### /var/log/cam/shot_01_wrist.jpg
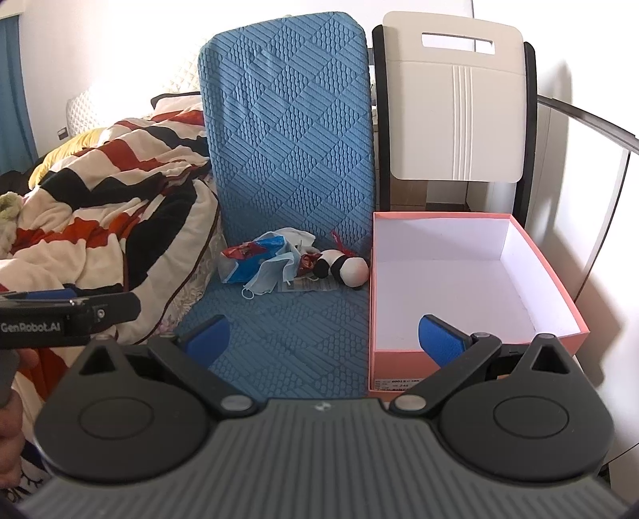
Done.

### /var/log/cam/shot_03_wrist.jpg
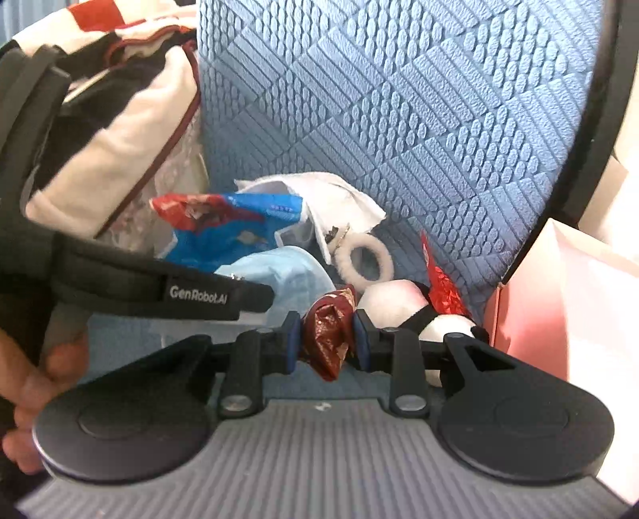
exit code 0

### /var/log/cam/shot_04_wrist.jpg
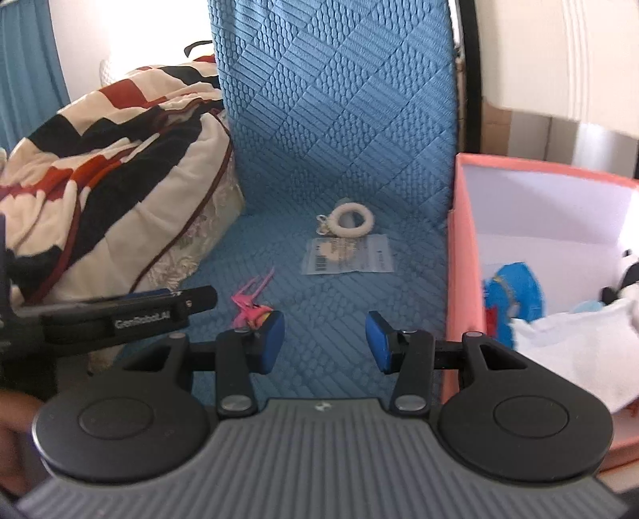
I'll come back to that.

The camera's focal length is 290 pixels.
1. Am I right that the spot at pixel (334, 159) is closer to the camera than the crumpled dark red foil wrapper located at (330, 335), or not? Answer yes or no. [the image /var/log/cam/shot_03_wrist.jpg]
No.
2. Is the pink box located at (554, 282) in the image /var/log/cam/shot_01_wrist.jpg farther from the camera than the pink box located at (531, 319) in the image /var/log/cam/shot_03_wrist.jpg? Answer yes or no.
Yes.
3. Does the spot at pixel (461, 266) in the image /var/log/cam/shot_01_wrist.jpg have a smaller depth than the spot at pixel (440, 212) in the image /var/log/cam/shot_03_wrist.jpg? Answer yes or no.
No.
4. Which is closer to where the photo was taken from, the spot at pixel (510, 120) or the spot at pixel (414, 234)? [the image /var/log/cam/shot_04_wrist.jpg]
The spot at pixel (414, 234).
